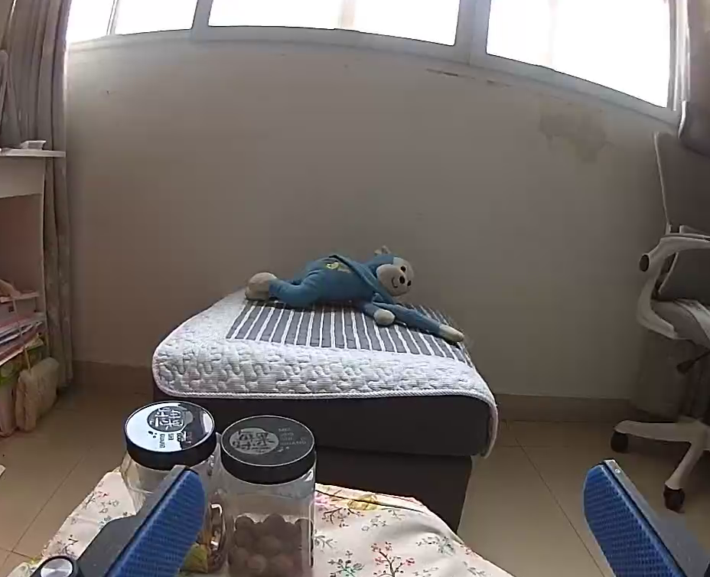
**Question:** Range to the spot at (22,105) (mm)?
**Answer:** Approximately 1020 mm.

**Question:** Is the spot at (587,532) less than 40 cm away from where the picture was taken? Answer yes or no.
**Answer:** no

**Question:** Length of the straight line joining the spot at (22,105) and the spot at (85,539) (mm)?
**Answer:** About 1189 mm, straight-line.

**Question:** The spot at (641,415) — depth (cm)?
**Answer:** Maybe 134.7 cm.

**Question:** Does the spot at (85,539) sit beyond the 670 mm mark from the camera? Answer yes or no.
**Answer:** no

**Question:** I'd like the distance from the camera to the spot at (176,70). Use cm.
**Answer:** Maybe 117.9 cm.

